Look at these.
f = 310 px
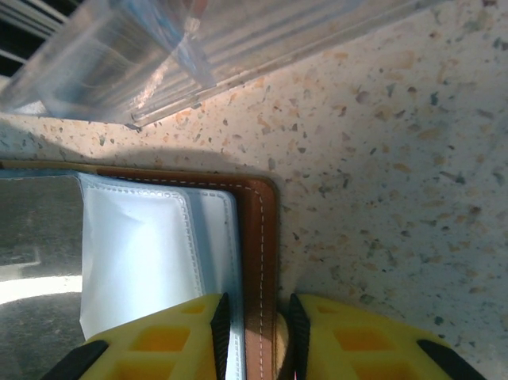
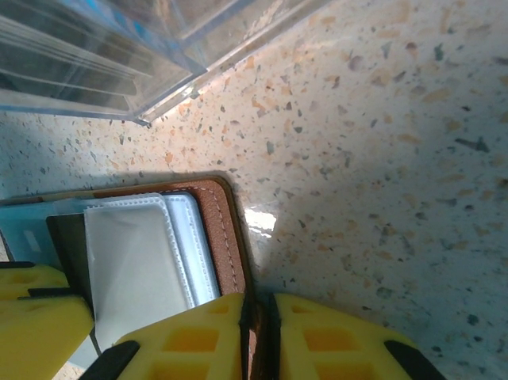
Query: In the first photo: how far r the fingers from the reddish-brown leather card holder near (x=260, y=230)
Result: 1.0 inches
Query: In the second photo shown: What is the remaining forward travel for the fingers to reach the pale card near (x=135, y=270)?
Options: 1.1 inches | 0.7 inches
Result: 0.7 inches
